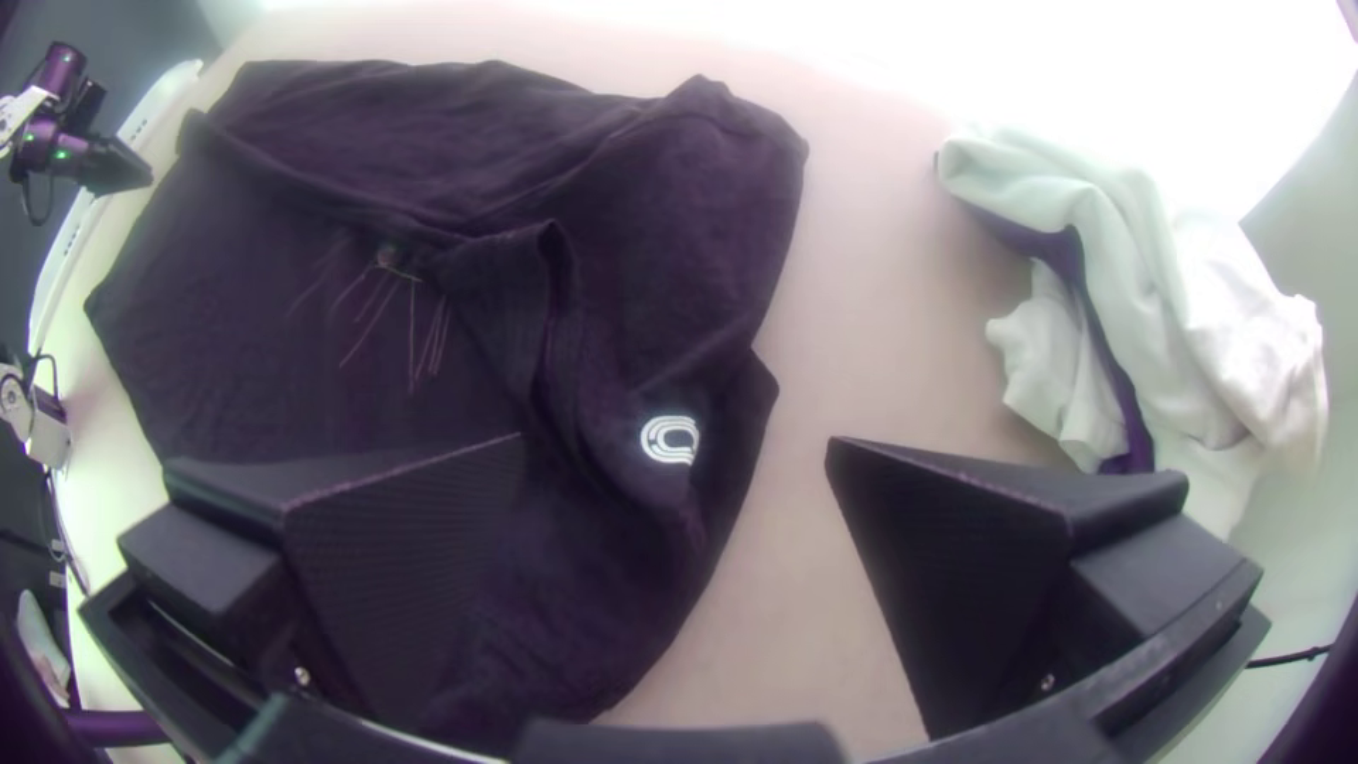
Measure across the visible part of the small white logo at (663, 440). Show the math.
Physical size ≈ 2.2 cm
Opposite edges: (640, 440), (699, 440)
Size in pixels = 699 - 640 = 59 px
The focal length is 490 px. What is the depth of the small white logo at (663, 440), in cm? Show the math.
Depth = focal length · physical size / size in pixels = 490 · 2.2 / 59 = 18.3 cm
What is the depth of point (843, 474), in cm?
9.7
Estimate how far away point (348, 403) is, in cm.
20.4
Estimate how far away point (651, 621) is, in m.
0.157
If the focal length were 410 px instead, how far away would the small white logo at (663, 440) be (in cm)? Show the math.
Depth = focal length · physical size / size in pixels = 410 · 2.2 / 59 = 15.3 cm
